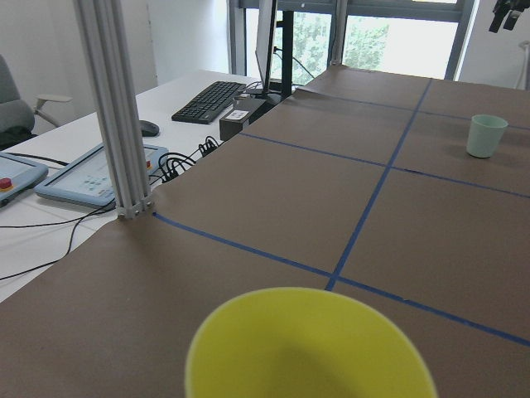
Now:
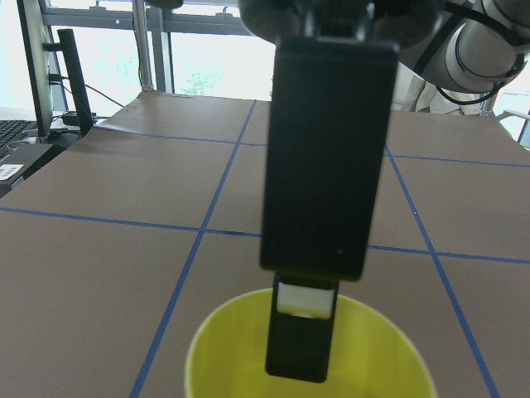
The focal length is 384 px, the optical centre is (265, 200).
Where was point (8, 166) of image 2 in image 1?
[238, 111]
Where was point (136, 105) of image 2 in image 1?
[328, 75]
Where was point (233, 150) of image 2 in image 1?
[412, 116]
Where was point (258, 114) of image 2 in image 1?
[434, 90]
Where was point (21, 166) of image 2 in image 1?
[247, 112]
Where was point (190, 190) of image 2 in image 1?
[377, 140]
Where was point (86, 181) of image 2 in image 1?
[298, 125]
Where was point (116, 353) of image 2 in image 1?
[335, 223]
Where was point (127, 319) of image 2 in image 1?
[340, 207]
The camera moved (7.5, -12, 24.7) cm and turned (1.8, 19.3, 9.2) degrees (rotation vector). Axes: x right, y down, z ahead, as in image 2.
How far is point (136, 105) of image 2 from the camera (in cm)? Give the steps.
Match in image 1: (328, 75)
Lens distortion: small
Without the rotation = (328, 75) rotated by (-1.8, -19.3, -9.2) degrees = (178, 89)
Disparity in x = 178 - 136 = 42 px
Pixels from centre = 178 - 265 = -87 px
Depth = (focal length × move right - pixels from centre × move ahead) / disparity = (384 × 7.5 - (-87) × 24.7) / 42 = (2880 - (-2148.9)) / 42 = 5028.9 / 42 = 119.7 cm
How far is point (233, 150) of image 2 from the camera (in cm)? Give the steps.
Match in image 1: (412, 116)
Lens distortion: small
Without the rotation = (412, 116) rotated by (-1.8, -19.3, -9.2) degrees = (263, 122)
Disparity in x = 263 - 233 = 30 px
Pixels from centre = 263 - 265 = -2 px
Depth = (focal length × move right - pixels from centre × move ahead) / disparity = (384 × 7.5 - (-2) × 24.7) / 30 = (2880 - (-49.4)) / 30 = 2929.4 / 30 = 97.6 cm
